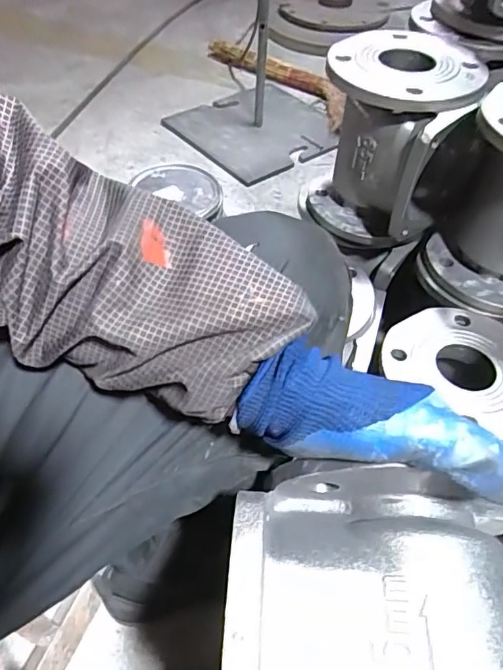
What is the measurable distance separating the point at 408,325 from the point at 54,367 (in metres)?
0.426

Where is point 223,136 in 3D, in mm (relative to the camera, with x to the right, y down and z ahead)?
(-66, -457, 1220)

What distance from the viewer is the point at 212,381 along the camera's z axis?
0.252 metres

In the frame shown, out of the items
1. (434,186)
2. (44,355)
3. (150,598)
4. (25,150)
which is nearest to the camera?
(25,150)

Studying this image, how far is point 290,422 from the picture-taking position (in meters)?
0.265

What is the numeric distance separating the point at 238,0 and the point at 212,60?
31.1 centimetres

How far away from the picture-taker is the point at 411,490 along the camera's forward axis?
30.0cm

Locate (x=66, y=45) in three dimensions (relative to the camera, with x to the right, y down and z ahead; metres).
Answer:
(-0.548, -0.857, 1.564)

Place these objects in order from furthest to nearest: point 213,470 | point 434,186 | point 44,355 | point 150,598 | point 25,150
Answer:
point 434,186, point 150,598, point 213,470, point 44,355, point 25,150

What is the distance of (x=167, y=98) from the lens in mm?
1336

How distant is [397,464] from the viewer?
0.268 m

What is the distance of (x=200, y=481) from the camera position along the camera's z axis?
13.26 inches

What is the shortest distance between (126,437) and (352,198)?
49.8cm

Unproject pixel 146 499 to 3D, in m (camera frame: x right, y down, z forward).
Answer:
(-0.067, 0.105, 0.326)

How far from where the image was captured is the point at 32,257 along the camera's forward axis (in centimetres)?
26.0

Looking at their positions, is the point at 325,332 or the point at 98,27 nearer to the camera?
the point at 325,332

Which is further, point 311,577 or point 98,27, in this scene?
point 98,27

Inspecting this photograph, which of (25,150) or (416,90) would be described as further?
(416,90)

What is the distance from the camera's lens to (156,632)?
22.05 inches

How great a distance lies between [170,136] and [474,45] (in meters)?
0.769

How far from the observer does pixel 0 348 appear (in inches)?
12.40

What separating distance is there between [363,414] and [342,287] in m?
0.103

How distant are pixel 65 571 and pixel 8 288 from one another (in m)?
0.189
